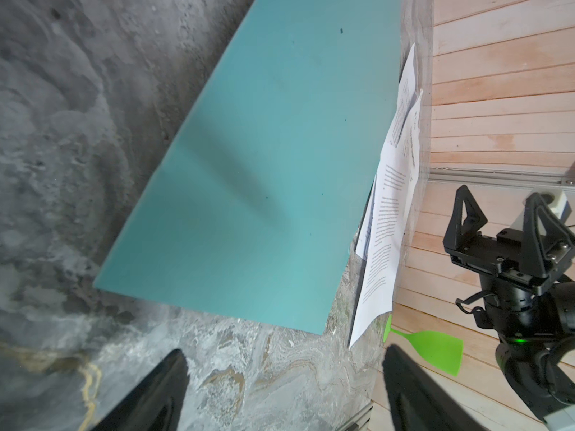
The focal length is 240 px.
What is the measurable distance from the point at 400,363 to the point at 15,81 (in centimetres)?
13.7

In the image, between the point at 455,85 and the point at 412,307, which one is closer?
the point at 455,85

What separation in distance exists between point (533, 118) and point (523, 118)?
0.056 feet

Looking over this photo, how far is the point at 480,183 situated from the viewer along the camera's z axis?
2.637 feet

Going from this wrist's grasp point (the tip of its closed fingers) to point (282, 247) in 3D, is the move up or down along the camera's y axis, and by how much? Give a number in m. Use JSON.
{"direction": "up", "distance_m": 0.033}

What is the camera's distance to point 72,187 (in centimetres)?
7.7

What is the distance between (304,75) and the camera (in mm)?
137

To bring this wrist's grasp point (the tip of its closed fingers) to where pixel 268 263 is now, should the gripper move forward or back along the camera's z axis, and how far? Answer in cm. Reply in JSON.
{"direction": "forward", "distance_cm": 5.1}

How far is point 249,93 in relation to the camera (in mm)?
107

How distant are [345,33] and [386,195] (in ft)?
0.833

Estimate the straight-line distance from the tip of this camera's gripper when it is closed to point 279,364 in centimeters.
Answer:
12.9

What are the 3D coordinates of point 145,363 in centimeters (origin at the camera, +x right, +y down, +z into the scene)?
(-6.4, 6.2, 10.7)

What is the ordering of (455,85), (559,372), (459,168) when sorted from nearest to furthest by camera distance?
(559,372), (455,85), (459,168)

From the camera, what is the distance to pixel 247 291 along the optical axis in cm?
13.3

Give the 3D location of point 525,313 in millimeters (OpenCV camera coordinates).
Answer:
(309, 119, 314)

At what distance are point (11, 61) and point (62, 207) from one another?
0.037 metres

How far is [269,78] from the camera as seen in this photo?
0.115 m

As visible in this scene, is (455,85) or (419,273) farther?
(419,273)

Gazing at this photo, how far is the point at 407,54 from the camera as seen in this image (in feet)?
1.158

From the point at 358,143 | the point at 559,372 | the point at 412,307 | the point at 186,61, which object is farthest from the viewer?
the point at 412,307

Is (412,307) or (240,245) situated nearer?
(240,245)

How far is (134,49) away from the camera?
8.3cm

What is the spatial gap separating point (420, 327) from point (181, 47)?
86.2 centimetres

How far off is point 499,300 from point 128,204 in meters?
0.425

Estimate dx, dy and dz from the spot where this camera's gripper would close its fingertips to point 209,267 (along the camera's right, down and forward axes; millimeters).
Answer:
(-33, -31, 13)

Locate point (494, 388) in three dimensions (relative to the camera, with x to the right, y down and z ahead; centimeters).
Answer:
(52.9, 41.2, 61.2)

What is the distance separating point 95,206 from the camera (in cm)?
8.3
